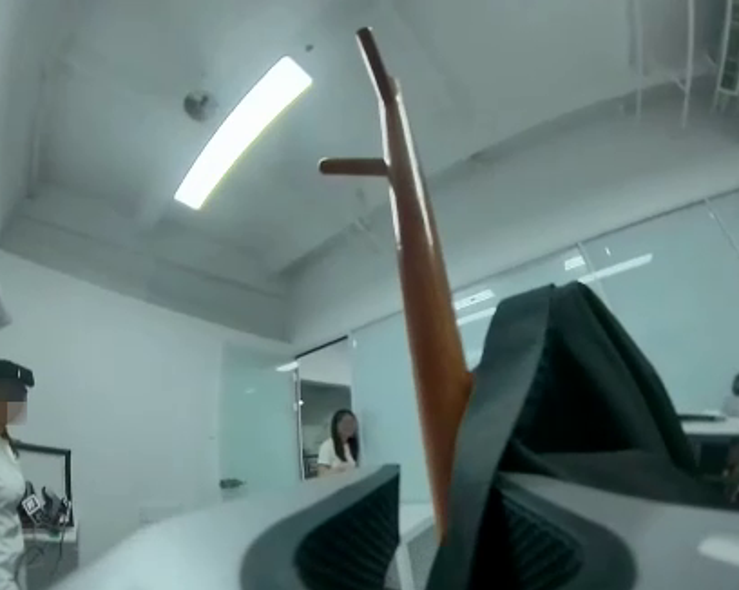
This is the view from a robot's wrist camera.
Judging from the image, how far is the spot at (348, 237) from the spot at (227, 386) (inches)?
82.6
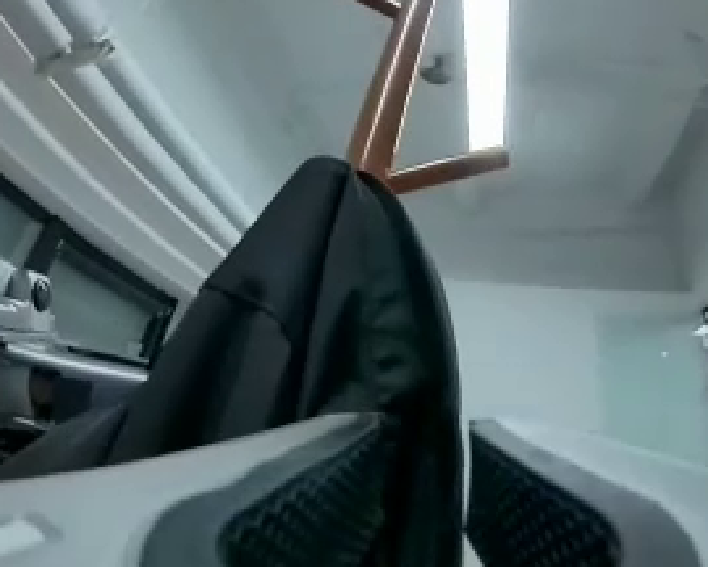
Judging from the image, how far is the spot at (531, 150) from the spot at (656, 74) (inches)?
42.5
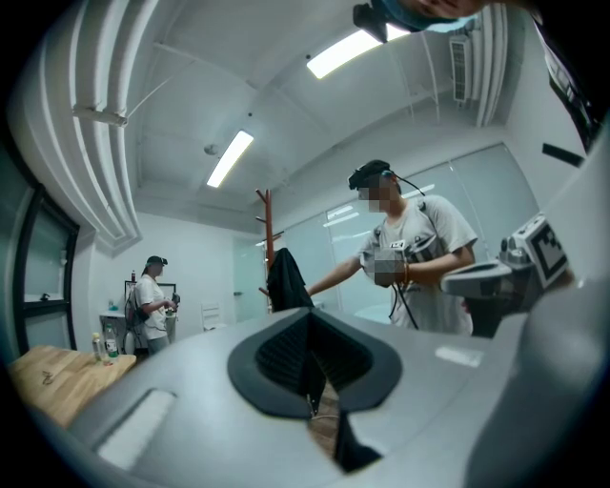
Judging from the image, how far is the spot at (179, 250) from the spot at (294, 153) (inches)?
116.7
